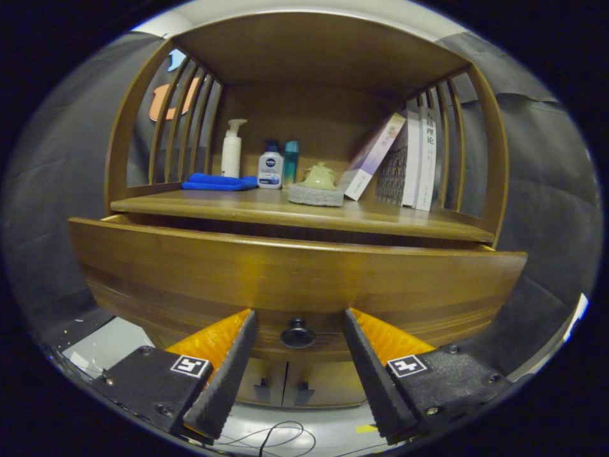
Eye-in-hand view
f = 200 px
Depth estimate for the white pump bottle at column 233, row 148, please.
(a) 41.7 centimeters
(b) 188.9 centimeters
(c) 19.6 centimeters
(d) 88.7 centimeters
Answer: (a)
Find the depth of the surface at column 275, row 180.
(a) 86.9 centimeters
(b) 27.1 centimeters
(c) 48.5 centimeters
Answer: (c)
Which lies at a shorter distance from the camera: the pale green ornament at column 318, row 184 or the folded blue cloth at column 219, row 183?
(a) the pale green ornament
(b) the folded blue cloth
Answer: (a)
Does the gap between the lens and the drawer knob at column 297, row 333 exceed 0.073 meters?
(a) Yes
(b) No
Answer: (a)
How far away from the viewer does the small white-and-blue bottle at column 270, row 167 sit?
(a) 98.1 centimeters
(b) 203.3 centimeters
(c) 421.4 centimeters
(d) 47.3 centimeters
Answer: (d)
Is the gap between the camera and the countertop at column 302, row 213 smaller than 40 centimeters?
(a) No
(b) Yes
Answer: (b)
